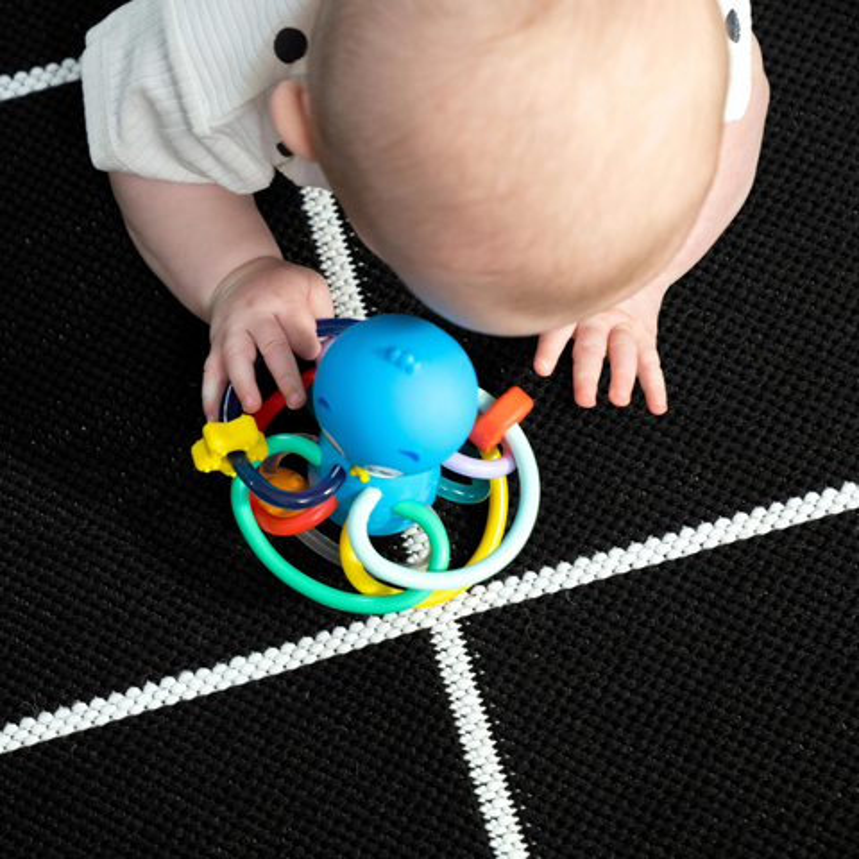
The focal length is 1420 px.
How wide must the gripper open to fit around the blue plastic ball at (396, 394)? 51 mm.
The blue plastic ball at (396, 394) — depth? 440 mm.
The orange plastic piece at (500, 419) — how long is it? 25 mm.
